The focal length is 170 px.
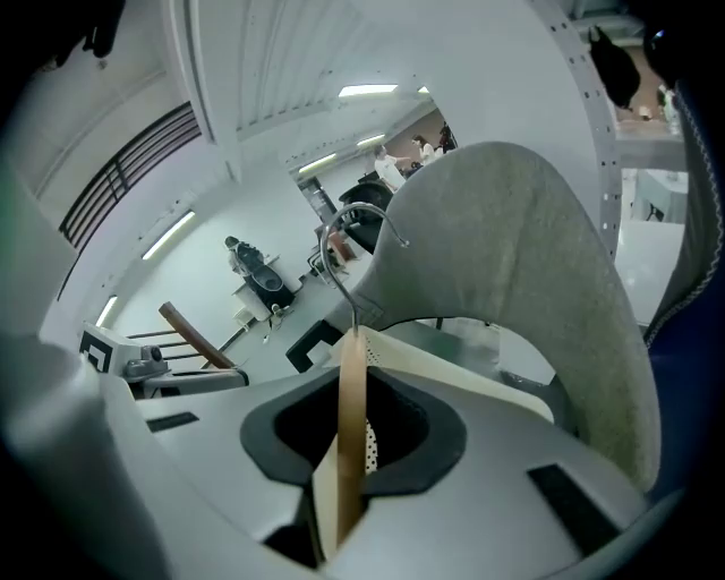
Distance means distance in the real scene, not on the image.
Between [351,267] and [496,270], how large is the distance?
317.8 cm

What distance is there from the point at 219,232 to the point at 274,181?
147.8 centimetres

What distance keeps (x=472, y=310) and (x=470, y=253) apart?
0.105m

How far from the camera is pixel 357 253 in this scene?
140.14 inches

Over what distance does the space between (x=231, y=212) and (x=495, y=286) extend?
3869 millimetres

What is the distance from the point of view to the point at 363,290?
13.92 inches

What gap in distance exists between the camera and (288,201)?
312.6cm

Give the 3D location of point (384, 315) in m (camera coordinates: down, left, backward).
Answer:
(0.065, -0.053, -0.371)

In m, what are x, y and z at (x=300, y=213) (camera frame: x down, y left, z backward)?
(-1.502, 1.231, -3.280)

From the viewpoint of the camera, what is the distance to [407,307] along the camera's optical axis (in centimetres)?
35.0

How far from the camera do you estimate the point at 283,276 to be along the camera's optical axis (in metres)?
3.110

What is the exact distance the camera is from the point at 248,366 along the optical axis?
76.04 inches

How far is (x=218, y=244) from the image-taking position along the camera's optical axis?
8.661 ft

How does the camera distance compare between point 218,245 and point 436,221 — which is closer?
point 436,221

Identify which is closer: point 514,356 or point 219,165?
point 514,356

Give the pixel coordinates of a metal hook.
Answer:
[323,250]

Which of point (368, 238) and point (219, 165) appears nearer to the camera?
point (368, 238)

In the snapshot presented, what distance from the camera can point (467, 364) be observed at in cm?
67.5
